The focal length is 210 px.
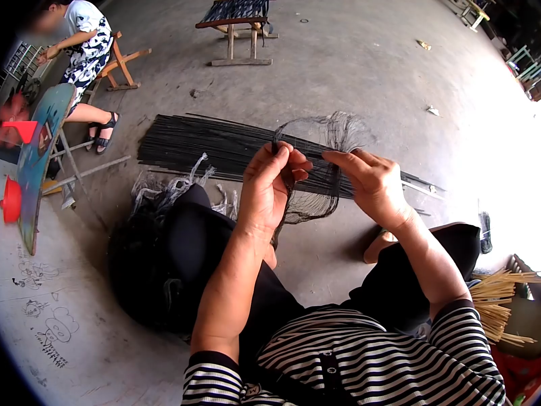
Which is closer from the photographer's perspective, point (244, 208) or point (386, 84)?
point (244, 208)

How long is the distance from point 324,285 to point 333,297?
0.200ft

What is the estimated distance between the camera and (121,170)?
0.821 meters

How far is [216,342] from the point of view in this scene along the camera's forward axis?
0.840ft

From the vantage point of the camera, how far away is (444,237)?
285mm

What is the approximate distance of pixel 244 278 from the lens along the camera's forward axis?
29.0cm

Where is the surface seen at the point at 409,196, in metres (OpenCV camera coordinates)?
(0.573, -0.029, 0.725)

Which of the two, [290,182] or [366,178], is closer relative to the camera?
[366,178]

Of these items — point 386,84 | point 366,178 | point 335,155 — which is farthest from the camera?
point 386,84

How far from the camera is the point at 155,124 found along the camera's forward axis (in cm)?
82.0

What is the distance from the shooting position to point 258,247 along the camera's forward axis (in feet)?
0.945

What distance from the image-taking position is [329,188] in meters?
0.288

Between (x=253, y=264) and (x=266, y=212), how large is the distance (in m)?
0.082

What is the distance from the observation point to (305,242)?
71.9 centimetres

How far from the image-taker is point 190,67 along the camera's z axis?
34.11 inches

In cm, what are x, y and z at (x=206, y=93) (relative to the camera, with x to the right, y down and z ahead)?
(-30.4, -49.9, 83.5)

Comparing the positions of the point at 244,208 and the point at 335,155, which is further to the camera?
the point at 244,208

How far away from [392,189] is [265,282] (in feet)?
1.000

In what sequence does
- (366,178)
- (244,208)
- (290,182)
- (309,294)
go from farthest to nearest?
(309,294) > (290,182) > (244,208) > (366,178)

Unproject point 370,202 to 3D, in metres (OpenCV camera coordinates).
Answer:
(0.124, -0.001, 0.237)

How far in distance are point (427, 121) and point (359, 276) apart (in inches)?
32.01

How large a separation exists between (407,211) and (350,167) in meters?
0.105

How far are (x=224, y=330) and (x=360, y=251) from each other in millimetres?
604
